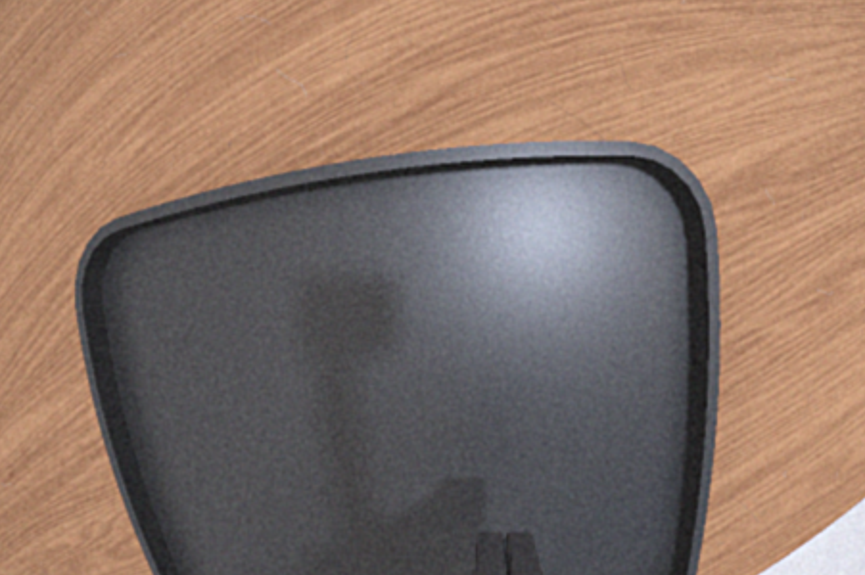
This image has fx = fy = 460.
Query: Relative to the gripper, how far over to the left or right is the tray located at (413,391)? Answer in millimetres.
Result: The side-to-side move that centers the gripper on the tray located at (413,391) is 33 mm left.
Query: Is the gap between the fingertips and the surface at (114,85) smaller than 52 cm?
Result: yes
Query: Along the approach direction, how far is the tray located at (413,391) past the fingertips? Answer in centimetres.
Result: To be level with the tray located at (413,391), the gripper must still advance 6.0 cm.
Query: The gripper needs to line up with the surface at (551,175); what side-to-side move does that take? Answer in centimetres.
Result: The left-right offset of the surface at (551,175) with respect to the end effector is 2.0 cm right.
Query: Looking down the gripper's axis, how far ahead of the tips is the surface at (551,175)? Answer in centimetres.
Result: The remaining forward travel before the fingers are even with the surface at (551,175) is 7.5 cm.
